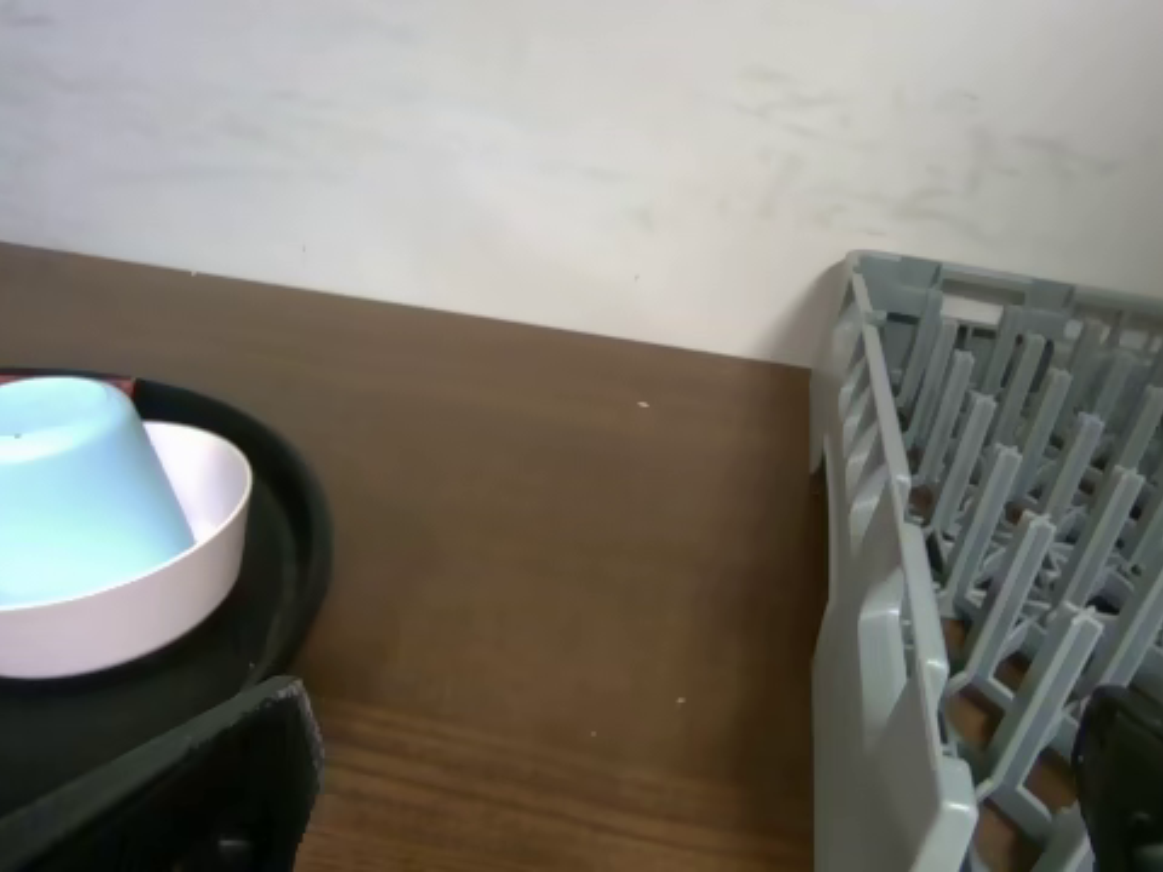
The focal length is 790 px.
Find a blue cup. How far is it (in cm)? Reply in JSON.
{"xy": [66, 521], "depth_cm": 25.9}
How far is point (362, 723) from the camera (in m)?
0.289
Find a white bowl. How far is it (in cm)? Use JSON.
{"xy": [66, 638], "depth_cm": 26.2}
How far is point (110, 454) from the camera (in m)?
0.264
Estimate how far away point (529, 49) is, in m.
0.532
